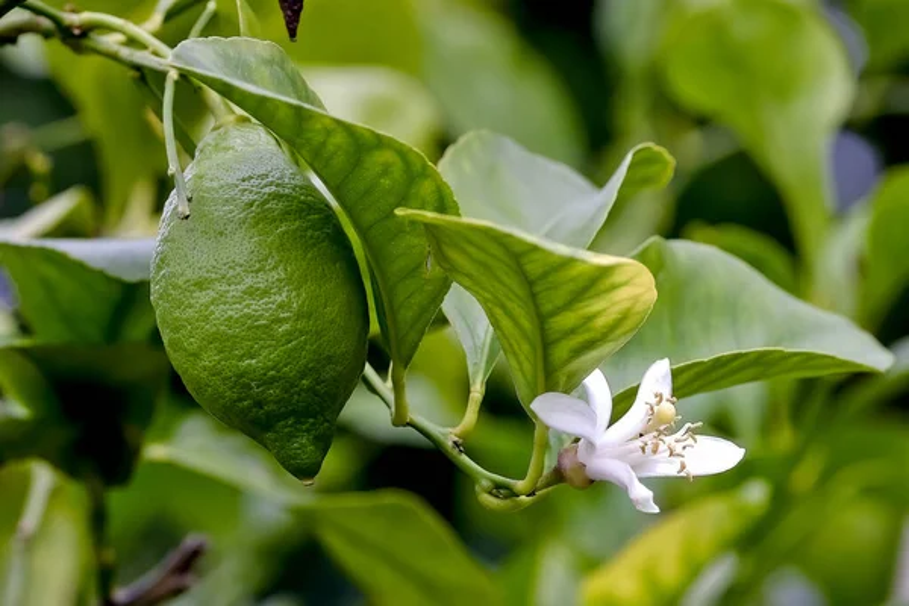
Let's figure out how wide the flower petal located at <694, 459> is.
0.8 cm
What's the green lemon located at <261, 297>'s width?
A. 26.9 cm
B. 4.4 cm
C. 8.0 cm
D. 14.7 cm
B. 4.4 cm
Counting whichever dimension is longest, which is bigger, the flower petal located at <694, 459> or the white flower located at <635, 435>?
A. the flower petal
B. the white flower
B. the white flower
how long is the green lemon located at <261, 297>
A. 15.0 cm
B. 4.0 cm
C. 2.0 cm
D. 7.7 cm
D. 7.7 cm
